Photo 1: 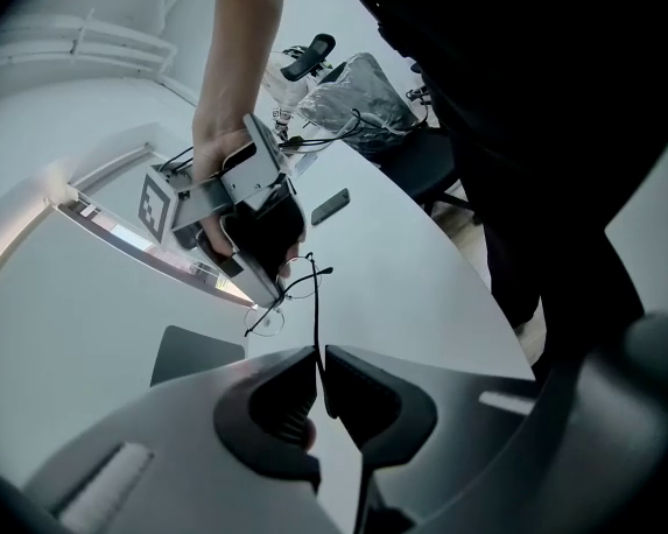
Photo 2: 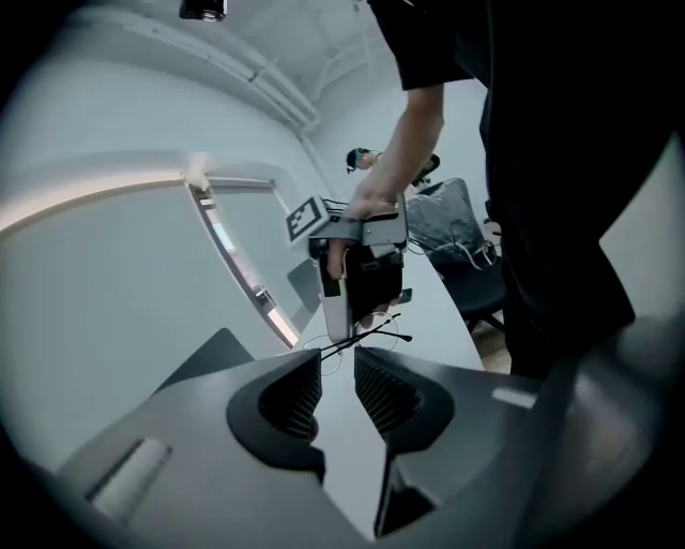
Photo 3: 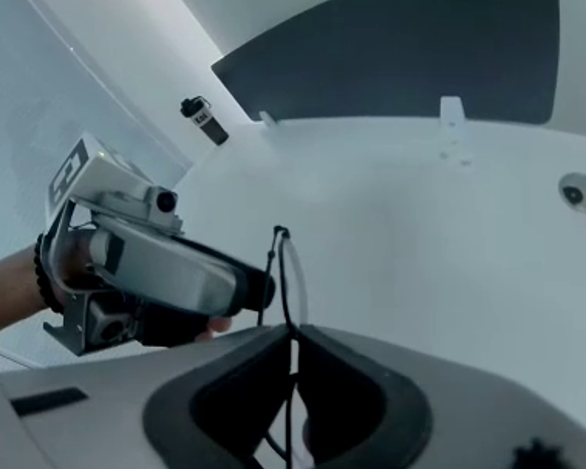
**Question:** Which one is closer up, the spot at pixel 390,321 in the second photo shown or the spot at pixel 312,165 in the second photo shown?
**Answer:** The spot at pixel 390,321 in the second photo shown.

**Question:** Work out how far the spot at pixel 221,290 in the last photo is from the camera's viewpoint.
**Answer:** 10.8 cm.

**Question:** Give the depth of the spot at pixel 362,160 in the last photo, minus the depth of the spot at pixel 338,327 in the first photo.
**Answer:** 8.7 cm.

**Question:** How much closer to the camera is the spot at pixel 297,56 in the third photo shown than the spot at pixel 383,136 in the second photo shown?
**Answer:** 147.7 cm.

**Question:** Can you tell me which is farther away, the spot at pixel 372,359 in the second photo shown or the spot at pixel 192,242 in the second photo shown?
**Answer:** The spot at pixel 192,242 in the second photo shown.

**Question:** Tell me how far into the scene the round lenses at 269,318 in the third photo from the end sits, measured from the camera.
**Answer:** 49.2 cm.

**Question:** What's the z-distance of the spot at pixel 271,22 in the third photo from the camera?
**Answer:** 47.5 cm.

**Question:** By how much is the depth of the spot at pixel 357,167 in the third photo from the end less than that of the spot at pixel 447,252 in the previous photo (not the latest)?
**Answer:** 47.3 cm.

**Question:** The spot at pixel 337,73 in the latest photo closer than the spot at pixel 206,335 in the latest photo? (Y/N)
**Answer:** N.

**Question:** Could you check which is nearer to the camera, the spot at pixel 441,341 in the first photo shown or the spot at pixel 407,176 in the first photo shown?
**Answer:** The spot at pixel 441,341 in the first photo shown.

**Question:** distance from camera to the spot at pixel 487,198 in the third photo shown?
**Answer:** 25.4 cm.

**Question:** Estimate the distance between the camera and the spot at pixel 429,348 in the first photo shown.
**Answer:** 21.1 cm.

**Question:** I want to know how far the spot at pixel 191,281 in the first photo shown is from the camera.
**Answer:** 65.5 cm.

